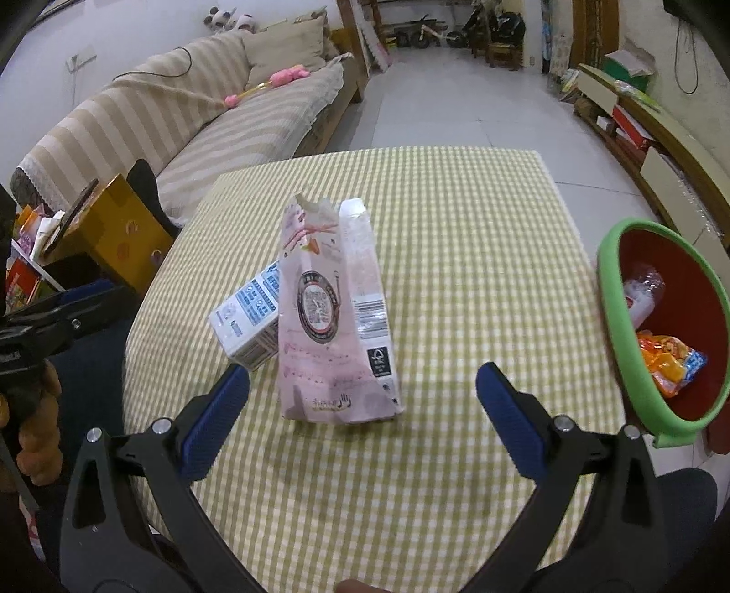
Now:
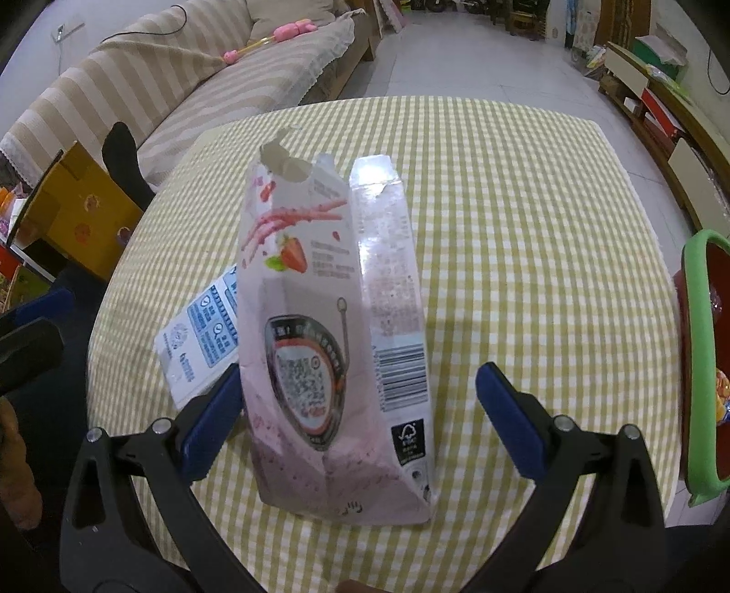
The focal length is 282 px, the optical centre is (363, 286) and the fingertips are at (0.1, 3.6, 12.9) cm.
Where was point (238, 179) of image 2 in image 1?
[258, 215]
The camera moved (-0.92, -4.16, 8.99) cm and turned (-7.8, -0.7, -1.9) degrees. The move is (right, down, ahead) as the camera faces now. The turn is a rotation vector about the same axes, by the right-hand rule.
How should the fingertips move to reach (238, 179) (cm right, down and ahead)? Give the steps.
Match in image 1: (258, 215)
Lens distortion: too large to triangulate
Depth by eye: about 24.2 cm
Right of the camera: about -12.2 cm
Down from the camera: about -10.4 cm
Offset = (right, down, depth) - fingertips = (-12.2, -10.4, 24.2) - (0.1, 3.6, 12.9) = (-12.3, -14.0, 11.3) cm
If I closed now, would that point be between the fingertips? no
